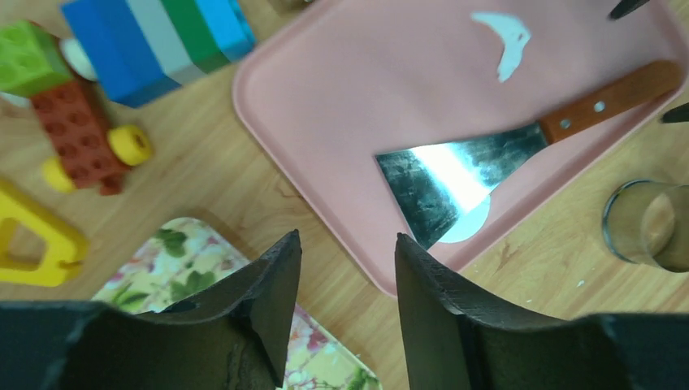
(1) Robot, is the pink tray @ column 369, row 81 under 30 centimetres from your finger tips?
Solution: yes
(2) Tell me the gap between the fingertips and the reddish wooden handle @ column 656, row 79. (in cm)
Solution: 28.5
